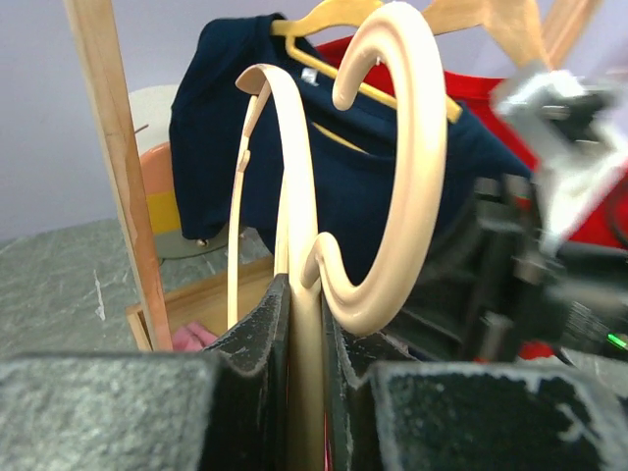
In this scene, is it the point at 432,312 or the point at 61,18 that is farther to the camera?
the point at 61,18

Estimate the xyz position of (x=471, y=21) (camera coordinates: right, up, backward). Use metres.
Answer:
(0.150, 0.206, -0.361)

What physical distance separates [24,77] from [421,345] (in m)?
0.615

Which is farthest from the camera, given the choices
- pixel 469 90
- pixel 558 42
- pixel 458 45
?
pixel 458 45

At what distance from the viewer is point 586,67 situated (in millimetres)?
701

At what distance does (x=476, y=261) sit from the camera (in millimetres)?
189

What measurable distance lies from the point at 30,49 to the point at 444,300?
60.5 cm

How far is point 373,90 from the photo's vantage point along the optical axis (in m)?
0.322

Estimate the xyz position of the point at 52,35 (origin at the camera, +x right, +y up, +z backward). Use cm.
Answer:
(-34.6, 26.9, -50.5)

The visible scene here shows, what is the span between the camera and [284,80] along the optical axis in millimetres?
191

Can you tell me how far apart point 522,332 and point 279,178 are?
31.2 cm

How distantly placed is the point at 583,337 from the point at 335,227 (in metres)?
0.253

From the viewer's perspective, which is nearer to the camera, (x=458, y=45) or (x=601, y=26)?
(x=601, y=26)

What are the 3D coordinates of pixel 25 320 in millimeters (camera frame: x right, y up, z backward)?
(-434, -124, -571)

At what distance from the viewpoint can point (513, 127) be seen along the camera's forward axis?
0.160 metres

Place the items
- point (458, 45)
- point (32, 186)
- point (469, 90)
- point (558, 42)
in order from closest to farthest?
point (469, 90), point (558, 42), point (32, 186), point (458, 45)

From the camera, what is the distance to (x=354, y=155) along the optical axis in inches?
13.94

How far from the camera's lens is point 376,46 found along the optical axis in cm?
7.6

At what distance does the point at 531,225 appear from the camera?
0.575 feet

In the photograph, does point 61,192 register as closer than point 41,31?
No

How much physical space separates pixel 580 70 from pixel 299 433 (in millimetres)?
873

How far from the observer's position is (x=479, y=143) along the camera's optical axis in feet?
0.912

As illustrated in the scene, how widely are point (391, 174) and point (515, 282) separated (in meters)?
0.170
